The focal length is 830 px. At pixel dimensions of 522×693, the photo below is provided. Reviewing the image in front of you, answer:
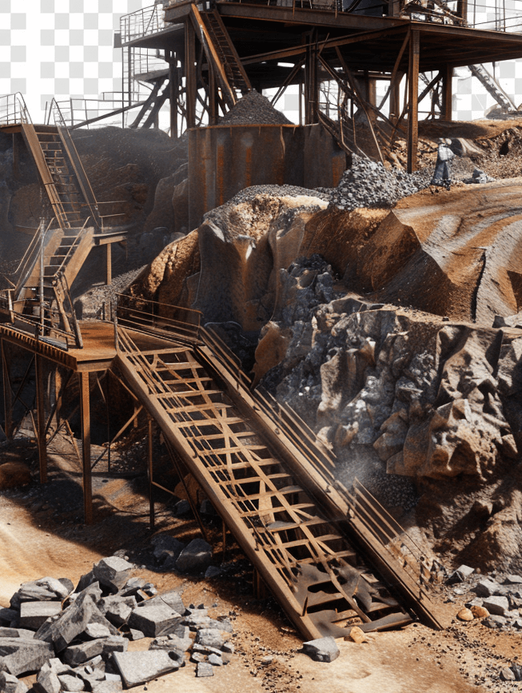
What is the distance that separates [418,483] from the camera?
46.5 ft

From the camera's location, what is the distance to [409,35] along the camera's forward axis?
79.9 feet

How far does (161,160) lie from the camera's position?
111 ft

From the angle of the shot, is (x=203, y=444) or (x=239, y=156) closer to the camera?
(x=203, y=444)

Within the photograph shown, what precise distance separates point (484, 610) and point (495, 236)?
746 centimetres

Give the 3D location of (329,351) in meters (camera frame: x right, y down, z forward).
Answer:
(1.36, 0.09, 16.50)

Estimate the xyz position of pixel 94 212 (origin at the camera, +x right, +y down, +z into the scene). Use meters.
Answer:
(-5.76, -4.66, 28.39)

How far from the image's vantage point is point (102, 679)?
1083 cm

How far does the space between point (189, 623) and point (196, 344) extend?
7.68m

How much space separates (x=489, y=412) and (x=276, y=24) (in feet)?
64.0

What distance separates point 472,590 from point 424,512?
58.2 inches

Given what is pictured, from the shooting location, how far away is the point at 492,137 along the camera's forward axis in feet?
98.8

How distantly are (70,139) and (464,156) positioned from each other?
47.7ft

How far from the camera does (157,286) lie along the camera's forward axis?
23.5 m

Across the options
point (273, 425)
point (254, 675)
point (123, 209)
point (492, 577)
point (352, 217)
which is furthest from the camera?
point (123, 209)

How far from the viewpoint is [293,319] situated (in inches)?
723

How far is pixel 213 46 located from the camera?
27246mm

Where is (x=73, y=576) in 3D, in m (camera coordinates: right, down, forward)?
(-3.36, 4.12, 14.91)

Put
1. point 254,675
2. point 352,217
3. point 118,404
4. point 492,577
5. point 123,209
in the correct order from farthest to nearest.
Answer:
point 123,209
point 118,404
point 352,217
point 492,577
point 254,675

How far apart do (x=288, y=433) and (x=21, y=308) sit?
11.5 metres

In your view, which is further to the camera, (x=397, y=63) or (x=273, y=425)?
(x=397, y=63)

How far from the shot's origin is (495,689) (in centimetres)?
1068

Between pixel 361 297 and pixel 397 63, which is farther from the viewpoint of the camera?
pixel 397 63
